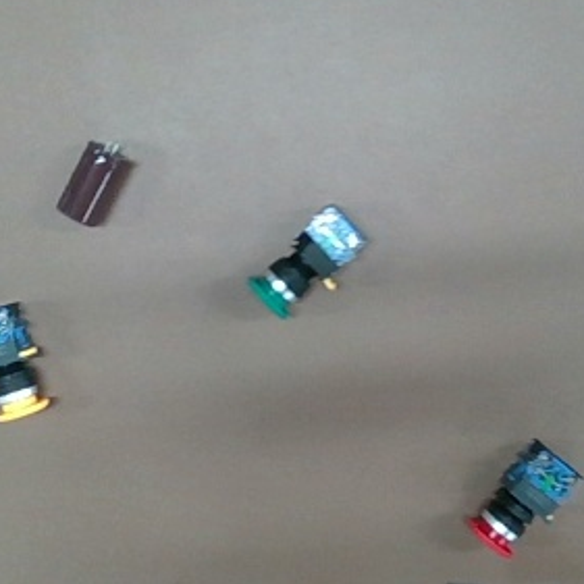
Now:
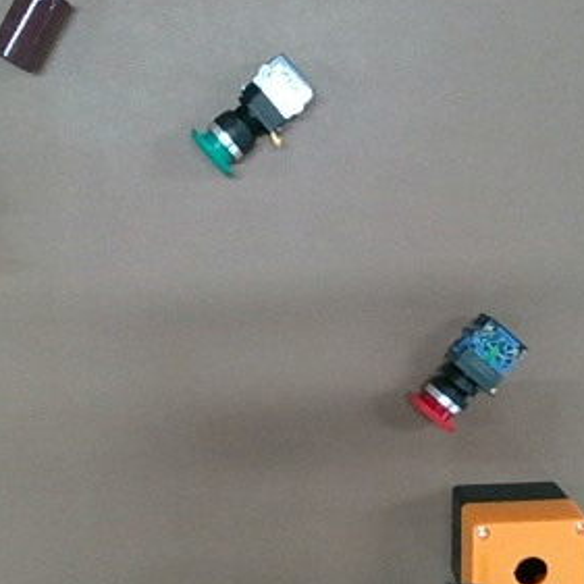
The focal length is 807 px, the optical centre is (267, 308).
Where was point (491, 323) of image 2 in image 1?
[545, 452]
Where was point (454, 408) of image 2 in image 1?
[510, 535]
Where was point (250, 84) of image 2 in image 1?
[302, 233]
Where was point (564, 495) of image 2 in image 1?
out of view
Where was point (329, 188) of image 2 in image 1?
[381, 324]
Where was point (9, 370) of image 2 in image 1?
[80, 500]
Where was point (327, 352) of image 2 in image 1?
[384, 479]
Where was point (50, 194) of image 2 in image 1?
[116, 336]
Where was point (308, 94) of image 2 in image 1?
[358, 241]
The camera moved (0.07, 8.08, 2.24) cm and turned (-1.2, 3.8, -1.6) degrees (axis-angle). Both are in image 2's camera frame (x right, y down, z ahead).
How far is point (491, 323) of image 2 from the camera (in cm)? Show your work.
Same point in image 1: (545, 452)
Lens distortion: small
Corrected for the turn = (545, 452) rotated by (1.2, -3.8, 1.6) degrees = (482, 439)
Shift in y = 439 − 323 = 116 px
Pixels from centre = 439 − 308 = 131 px
Depth = (focal length × move down − pixels from centre × move ahead) / shift = (807 × 8.08 − 131 × 2.24) / 116 = (6520.56 − 293.44) / 116 = 6227.12 / 116 = 53.7 cm
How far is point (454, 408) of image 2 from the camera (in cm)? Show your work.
Same point in image 1: (510, 535)
Lens distortion: small
Corrected for the turn = (510, 535) rotated by (1.2, -3.8, 1.6) degrees = (445, 519)
Shift in y = 519 − 408 = 111 px
Pixels from centre = 519 − 308 = 211 px
Depth = (focal length × move down − pixels from centre × move ahead) / shift = (807 × 8.08 − 211 × 2.24) / 111 = (6520.56 − 472.64) / 111 = 6047.92 / 111 = 54.5 cm
